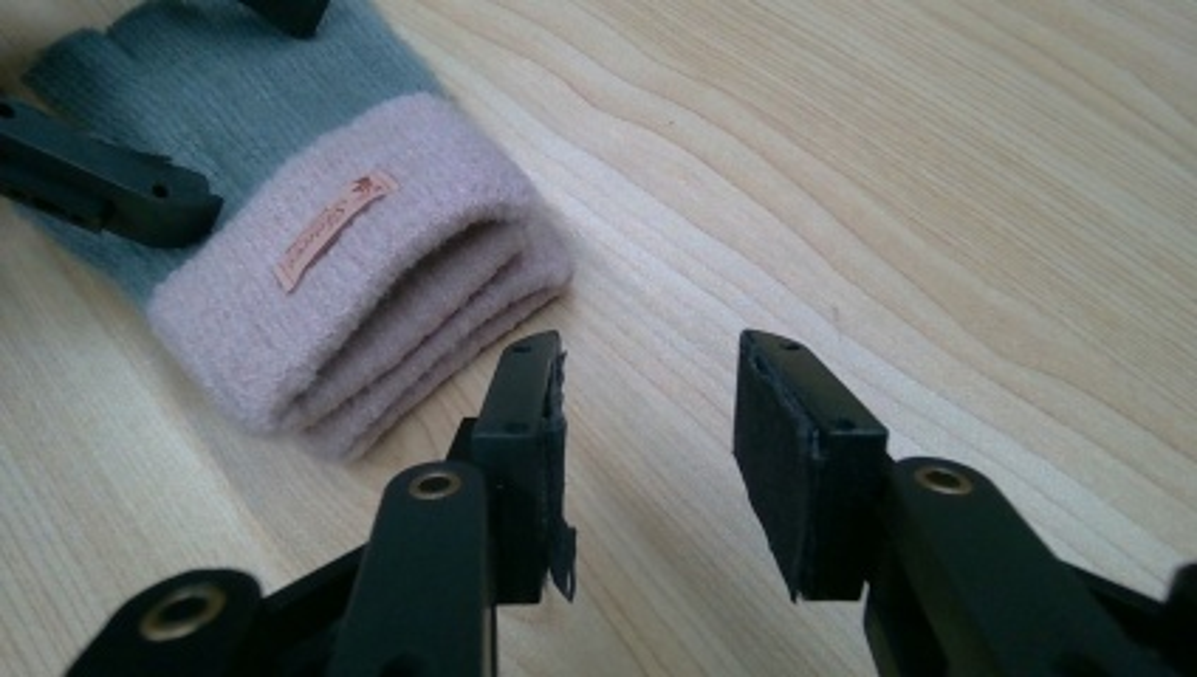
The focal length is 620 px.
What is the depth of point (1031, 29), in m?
0.201
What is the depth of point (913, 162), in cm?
18.0
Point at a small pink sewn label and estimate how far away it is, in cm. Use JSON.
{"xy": [376, 184], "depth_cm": 13.1}
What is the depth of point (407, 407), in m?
0.146
